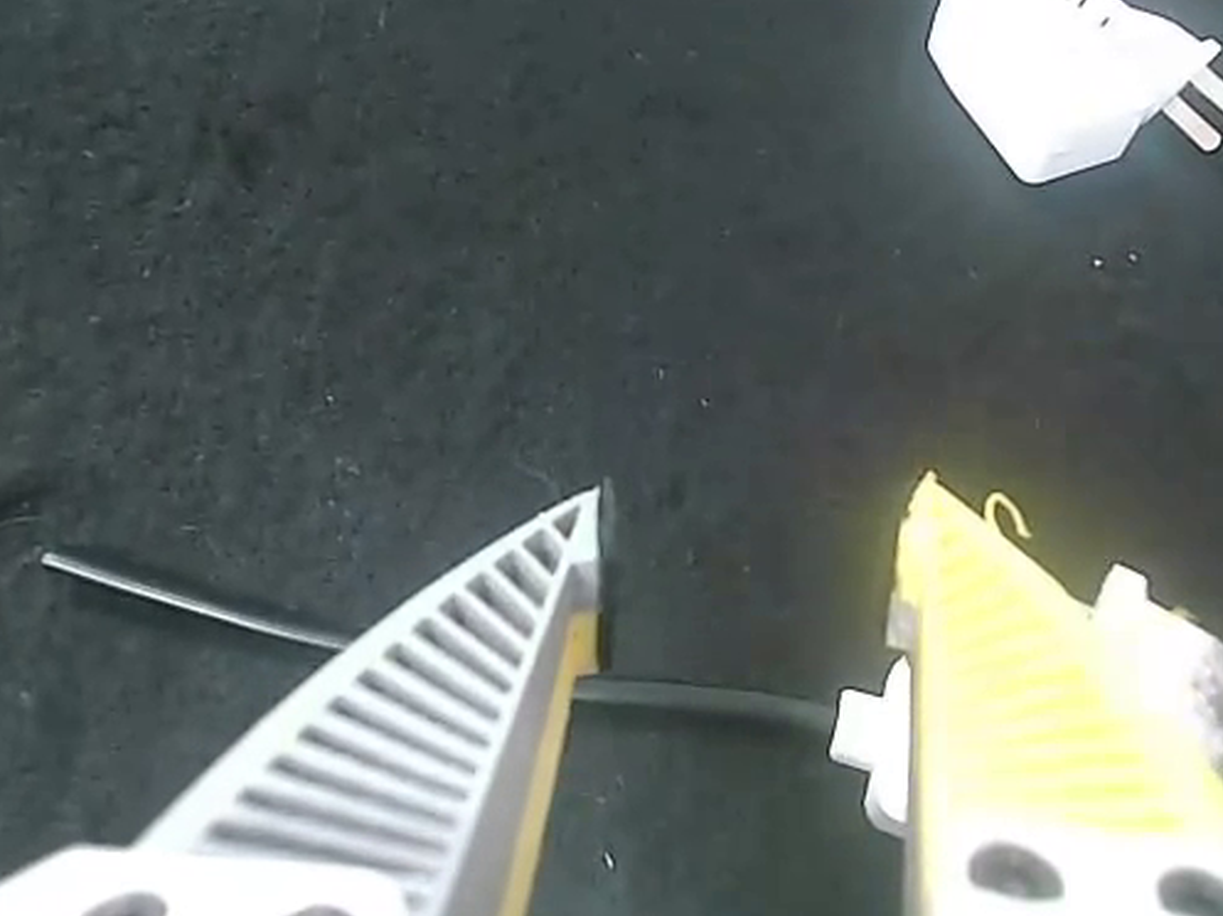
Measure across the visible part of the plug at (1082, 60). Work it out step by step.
Physical size ~ 5.6 cm
Edge pixels: (947, 85), (1196, 39)
Size in the image = sqrt((1196 - 947)**2 + (85 - 39)**2) = 253 px
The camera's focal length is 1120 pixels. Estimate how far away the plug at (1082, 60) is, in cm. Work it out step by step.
Distance from the camera = focal length * physical size / size in the image = 1120 * 5.6 / 253 = 24.8 cm
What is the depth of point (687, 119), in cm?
25.2
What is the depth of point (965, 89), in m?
0.260
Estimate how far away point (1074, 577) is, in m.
0.209
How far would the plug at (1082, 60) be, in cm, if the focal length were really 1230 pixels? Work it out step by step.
Distance from the camera = focal length * physical size / size in the image = 1230 * 5.6 / 253 = 27.2 cm
